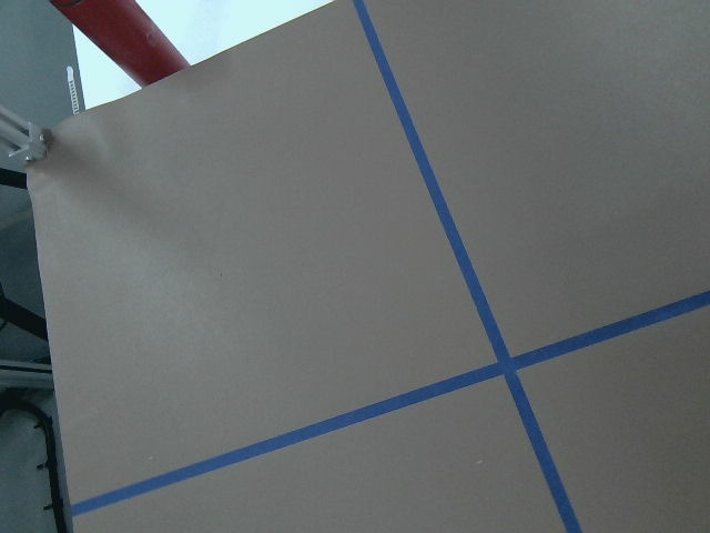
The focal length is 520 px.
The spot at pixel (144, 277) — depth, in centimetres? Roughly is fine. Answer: 49 cm
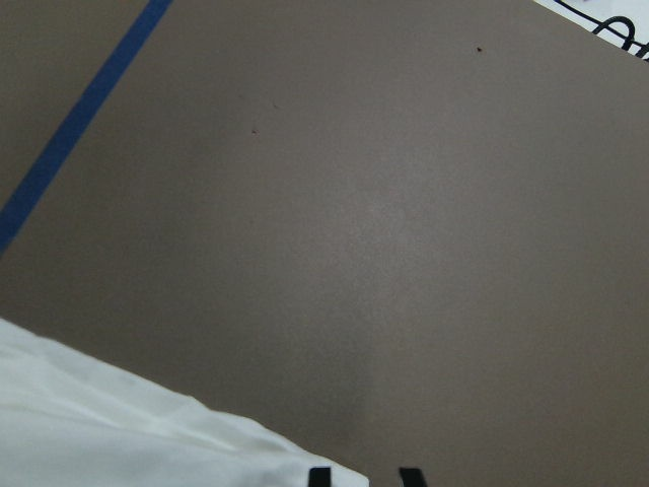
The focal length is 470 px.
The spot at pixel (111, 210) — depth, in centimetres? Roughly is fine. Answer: 20 cm
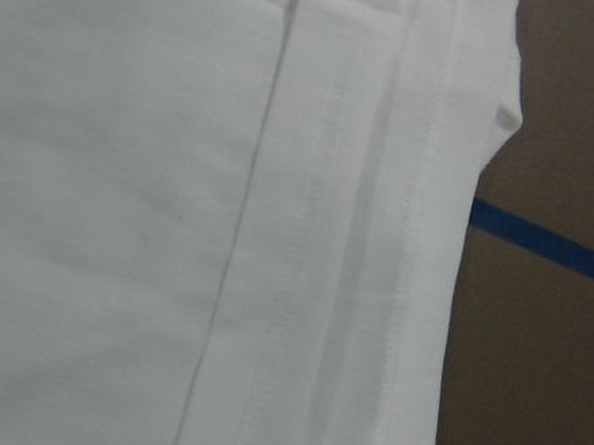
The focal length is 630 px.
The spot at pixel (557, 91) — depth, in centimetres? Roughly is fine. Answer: 24 cm
